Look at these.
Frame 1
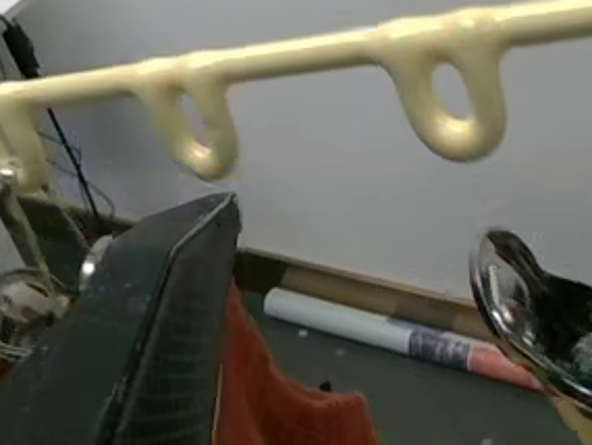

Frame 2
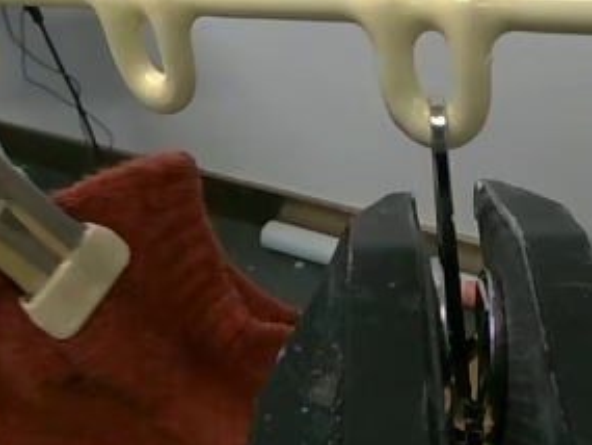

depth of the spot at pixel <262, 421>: 69 mm.
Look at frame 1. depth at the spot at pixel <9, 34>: 1041 mm.
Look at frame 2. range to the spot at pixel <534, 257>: 76 mm.
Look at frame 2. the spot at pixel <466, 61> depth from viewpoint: 101 mm.
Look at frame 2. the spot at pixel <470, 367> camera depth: 84 mm.
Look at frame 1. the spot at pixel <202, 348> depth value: 86 mm.
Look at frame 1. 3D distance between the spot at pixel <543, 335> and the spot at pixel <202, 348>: 37 mm.
